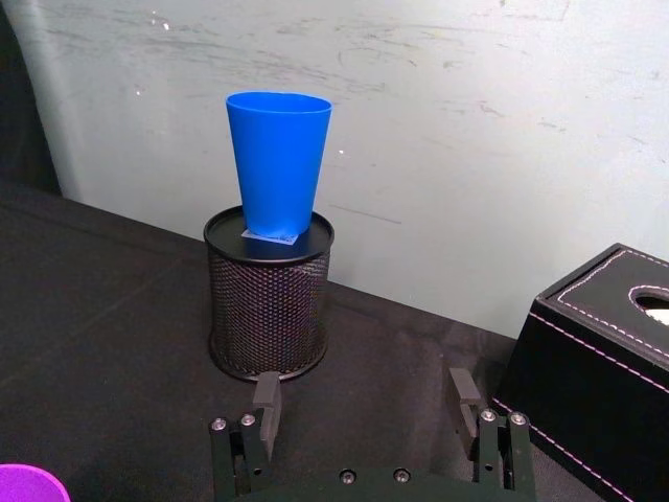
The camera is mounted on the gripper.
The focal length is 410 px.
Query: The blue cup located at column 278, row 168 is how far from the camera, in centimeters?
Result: Somewhere near 23.6 cm.
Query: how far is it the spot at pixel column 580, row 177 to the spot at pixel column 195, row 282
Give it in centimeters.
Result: roughly 45.7 cm
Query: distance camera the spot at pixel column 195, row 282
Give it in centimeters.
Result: Looks like 37.3 cm.
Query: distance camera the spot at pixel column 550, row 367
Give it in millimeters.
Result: Around 233 mm.
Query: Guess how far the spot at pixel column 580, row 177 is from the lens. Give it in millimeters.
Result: Somewhere near 495 mm.
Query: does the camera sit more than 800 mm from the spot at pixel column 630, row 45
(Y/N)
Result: N
